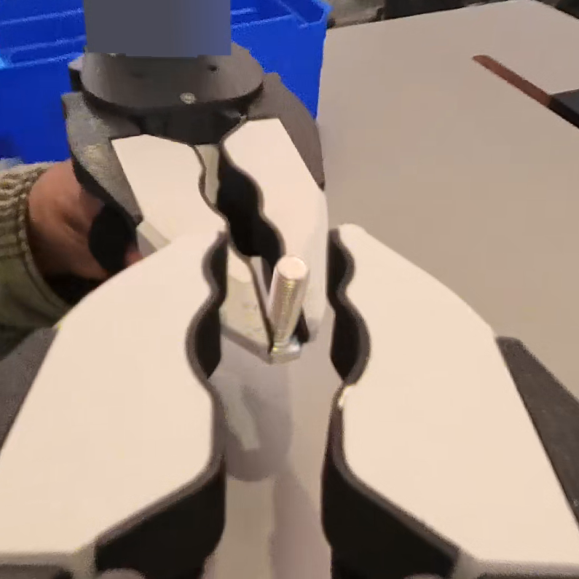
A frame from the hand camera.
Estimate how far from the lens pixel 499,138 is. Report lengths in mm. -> Roughly 515 mm from the viewpoint.
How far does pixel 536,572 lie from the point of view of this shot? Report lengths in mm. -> It's about 63 mm away.
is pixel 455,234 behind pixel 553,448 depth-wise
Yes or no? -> yes
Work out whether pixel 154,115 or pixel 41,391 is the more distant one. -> I think pixel 154,115.
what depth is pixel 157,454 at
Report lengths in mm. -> 74 mm.
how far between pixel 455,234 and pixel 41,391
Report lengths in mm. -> 373 mm or so.
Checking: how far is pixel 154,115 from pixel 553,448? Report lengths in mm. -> Somewhere around 183 mm.
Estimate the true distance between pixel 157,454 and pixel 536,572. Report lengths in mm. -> The distance is about 45 mm.
